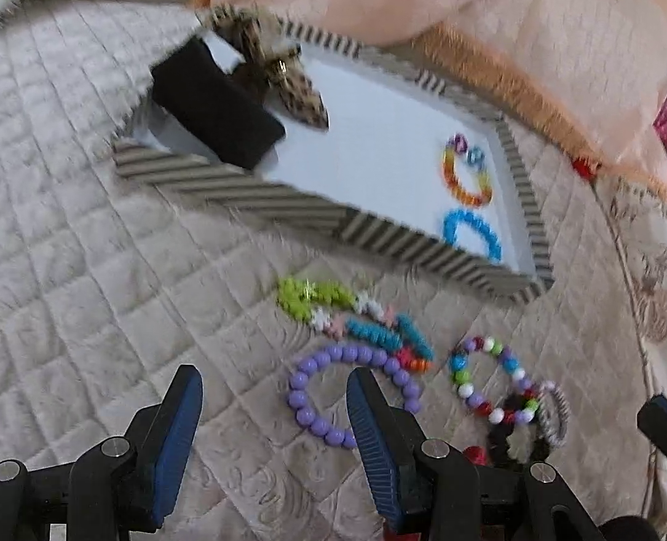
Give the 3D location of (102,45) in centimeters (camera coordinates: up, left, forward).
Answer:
(22.9, 21.5, 27.4)

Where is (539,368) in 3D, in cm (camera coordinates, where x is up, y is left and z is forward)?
(-7.5, -17.0, 26.8)

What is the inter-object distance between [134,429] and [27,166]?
0.740 ft

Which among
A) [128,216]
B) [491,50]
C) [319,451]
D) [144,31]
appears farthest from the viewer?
[491,50]

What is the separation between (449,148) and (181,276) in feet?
0.911

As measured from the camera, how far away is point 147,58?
279mm

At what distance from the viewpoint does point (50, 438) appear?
127 millimetres

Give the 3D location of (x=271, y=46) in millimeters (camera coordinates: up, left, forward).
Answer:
(145, 34, 213)

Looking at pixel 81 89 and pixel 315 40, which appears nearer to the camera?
pixel 81 89

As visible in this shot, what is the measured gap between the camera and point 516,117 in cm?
49.4

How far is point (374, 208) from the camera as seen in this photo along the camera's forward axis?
10.79 inches

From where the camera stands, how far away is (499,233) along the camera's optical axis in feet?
1.058

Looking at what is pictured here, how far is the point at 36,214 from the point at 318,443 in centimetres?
21.3

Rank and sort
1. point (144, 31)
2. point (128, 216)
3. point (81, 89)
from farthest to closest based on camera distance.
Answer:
point (144, 31), point (81, 89), point (128, 216)

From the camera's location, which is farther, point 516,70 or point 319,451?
point 516,70

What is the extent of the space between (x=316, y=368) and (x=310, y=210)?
0.092 m

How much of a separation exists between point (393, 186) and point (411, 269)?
2.88 inches

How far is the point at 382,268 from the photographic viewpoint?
0.830 ft

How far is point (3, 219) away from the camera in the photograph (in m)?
0.167

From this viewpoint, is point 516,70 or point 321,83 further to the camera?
point 516,70

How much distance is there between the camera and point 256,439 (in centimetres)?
16.8

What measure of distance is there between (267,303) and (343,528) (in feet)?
0.425

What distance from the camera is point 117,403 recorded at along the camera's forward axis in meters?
0.150
